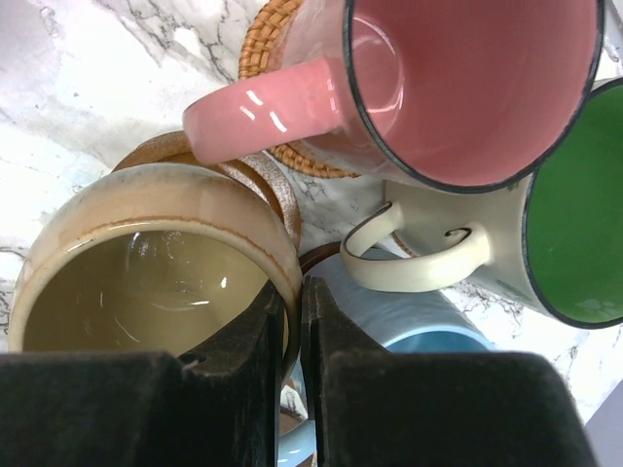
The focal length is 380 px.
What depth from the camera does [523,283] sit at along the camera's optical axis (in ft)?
0.49

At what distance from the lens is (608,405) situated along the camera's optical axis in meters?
0.38

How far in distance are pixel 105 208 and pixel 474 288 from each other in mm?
262

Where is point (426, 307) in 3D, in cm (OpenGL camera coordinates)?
(5.1, -3.2, -17.1)

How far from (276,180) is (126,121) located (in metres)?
0.08

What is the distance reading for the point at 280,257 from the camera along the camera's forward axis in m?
0.12

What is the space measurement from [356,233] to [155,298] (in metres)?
0.10

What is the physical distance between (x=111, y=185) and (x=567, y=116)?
145mm

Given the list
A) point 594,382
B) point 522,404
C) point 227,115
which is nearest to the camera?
point 522,404

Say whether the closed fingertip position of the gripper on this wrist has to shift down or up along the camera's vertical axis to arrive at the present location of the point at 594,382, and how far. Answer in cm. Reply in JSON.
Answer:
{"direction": "down", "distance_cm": 12.4}

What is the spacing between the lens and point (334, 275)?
207mm

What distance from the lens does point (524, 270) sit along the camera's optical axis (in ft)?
0.48

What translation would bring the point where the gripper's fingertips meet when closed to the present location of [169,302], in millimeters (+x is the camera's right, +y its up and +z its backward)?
(-56, -11, -18)

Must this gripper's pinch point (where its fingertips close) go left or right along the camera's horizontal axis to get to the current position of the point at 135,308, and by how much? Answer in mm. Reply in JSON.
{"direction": "left", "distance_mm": 68}

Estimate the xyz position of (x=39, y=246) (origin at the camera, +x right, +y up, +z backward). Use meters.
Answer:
(-0.078, -0.003, -0.108)

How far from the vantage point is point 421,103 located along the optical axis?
19.4 centimetres

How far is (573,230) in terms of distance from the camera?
0.21 m

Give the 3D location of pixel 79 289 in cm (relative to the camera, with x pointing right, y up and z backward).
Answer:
(-8.6, -2.0, -14.0)

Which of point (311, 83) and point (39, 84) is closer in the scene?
point (311, 83)

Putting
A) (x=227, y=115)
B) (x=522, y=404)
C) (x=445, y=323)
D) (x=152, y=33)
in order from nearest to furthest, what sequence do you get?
(x=522, y=404), (x=227, y=115), (x=445, y=323), (x=152, y=33)

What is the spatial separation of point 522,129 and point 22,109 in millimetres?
215

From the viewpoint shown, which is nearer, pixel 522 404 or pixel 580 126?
pixel 522 404

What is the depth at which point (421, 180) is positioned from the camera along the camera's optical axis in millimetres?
111

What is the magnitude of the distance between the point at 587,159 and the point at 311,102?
0.17 m

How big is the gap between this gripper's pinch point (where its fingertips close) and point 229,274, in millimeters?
37

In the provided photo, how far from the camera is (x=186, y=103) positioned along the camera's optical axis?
0.20m

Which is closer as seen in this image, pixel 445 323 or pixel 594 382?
pixel 445 323
